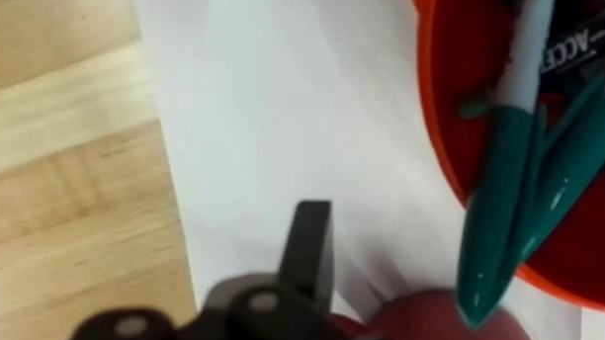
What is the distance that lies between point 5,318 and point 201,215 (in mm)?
89

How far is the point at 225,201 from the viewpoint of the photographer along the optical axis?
0.268 metres

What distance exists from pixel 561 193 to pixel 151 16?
147 millimetres

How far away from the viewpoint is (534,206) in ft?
0.534

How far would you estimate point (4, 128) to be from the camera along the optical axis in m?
0.265

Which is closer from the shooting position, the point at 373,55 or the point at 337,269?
the point at 373,55

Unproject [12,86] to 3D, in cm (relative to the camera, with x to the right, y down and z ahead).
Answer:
(-9.6, -2.8, 25.9)

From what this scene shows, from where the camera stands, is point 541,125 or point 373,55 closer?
point 541,125

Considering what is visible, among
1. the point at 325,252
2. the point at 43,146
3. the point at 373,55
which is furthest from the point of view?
the point at 43,146

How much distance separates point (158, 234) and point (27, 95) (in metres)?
0.066

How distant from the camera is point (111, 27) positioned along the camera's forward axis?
0.812ft

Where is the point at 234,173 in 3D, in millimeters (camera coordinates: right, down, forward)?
(-23, 1, 264)

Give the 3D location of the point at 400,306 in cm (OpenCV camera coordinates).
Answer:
(3.7, 5.2, 27.2)

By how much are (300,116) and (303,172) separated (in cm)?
2.1

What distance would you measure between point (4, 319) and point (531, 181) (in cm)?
21.9

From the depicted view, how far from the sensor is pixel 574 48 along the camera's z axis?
17.8 centimetres

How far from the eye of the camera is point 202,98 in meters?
0.254

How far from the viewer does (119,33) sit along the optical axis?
24.8 cm

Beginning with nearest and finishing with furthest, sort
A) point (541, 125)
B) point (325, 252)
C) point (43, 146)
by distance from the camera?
point (325, 252) < point (541, 125) < point (43, 146)

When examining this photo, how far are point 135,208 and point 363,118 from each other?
8.9 centimetres

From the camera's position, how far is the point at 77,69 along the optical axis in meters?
0.255

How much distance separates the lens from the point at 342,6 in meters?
0.237

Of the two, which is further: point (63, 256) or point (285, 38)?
point (63, 256)
